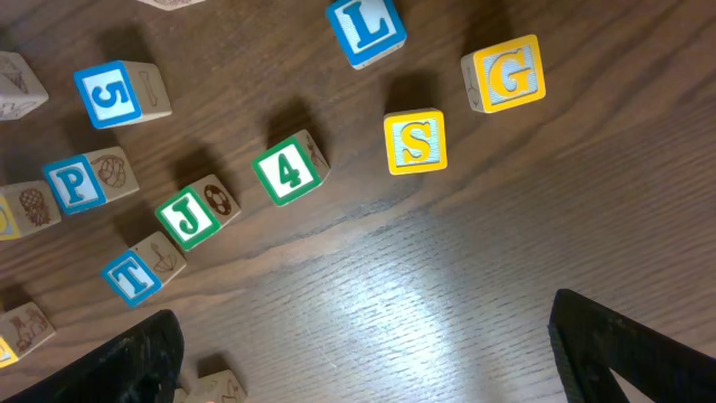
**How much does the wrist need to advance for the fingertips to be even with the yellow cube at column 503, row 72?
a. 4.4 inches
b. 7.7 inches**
a

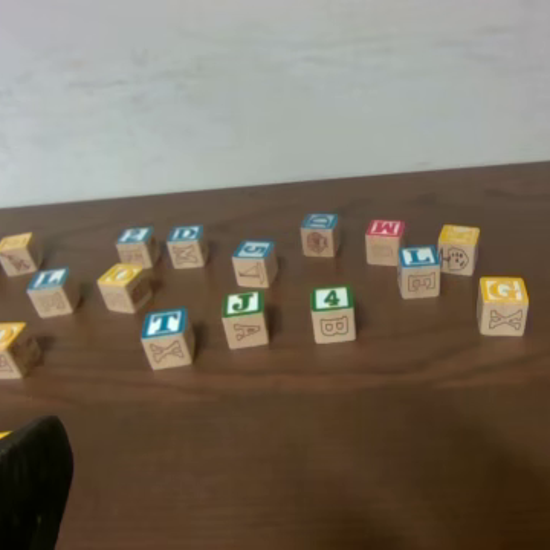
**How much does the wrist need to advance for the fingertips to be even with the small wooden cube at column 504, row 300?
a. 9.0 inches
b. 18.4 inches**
a

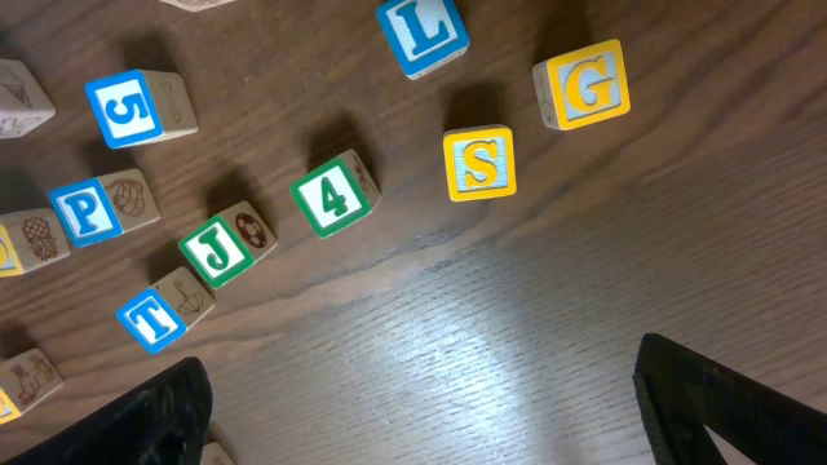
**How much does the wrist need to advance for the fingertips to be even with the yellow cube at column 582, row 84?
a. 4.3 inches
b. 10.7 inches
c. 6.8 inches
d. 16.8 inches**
a

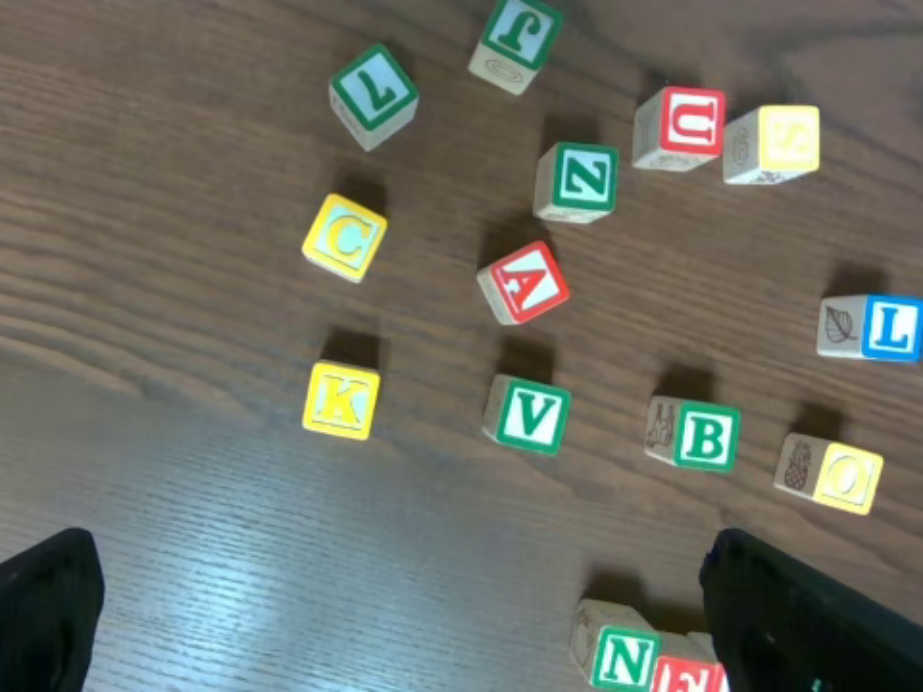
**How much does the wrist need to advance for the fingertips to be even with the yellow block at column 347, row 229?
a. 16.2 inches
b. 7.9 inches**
b

